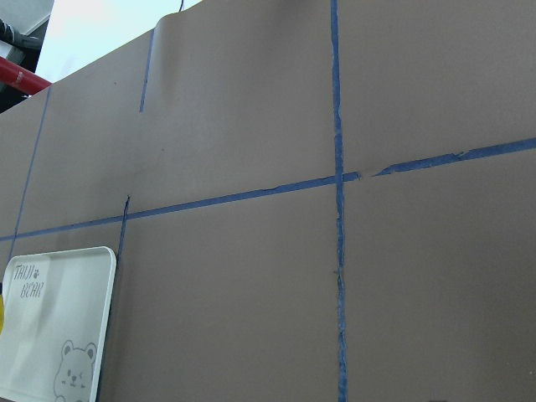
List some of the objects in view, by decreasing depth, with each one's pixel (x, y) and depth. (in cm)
- red cylinder: [12, 74], 111.9 cm
- white tray: [57, 304], 71.0 cm

